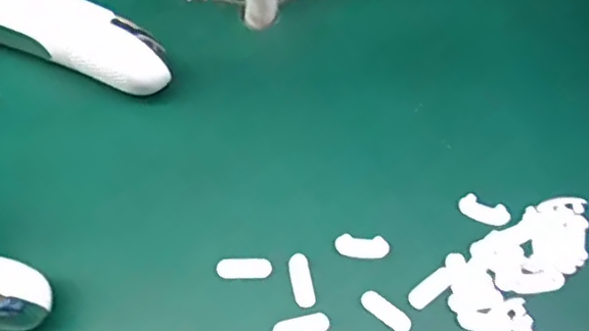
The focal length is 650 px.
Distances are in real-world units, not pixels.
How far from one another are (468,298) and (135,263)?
0.18 metres

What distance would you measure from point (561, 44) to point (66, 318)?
1.092 feet

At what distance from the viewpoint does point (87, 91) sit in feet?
1.31

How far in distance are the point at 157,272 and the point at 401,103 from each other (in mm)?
172

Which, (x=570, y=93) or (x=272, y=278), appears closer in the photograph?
(x=272, y=278)

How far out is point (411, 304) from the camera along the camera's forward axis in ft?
1.10

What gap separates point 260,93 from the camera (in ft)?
1.29

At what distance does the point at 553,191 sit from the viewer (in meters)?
0.36

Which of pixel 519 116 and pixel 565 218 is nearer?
pixel 565 218

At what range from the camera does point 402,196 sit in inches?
14.29

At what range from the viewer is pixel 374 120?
1.272ft

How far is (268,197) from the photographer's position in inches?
14.27

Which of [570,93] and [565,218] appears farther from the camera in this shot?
[570,93]

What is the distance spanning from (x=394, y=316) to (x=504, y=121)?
140 mm

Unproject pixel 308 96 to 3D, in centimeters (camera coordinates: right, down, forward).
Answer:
(0.9, -4.2, 39.4)

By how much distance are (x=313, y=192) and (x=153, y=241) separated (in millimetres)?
90

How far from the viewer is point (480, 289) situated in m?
0.34

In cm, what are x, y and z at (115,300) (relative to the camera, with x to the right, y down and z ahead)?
(-9.4, 7.1, 35.0)

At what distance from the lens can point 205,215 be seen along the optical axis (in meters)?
0.36

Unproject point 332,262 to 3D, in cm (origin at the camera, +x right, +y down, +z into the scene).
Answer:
(2.1, 5.2, 34.8)
